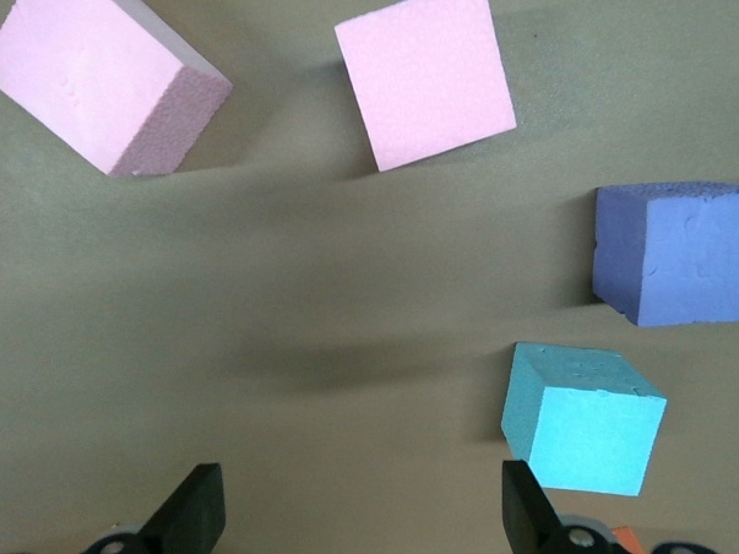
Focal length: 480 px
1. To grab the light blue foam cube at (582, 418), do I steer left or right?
The light blue foam cube at (582, 418)? right.
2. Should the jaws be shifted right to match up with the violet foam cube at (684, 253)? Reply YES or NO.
YES
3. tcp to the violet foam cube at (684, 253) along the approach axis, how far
5.3cm ahead.
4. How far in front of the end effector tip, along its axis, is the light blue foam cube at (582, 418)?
Roughly 6.9cm ahead of the tips.
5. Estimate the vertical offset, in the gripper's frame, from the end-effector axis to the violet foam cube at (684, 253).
Move 7.3cm up.
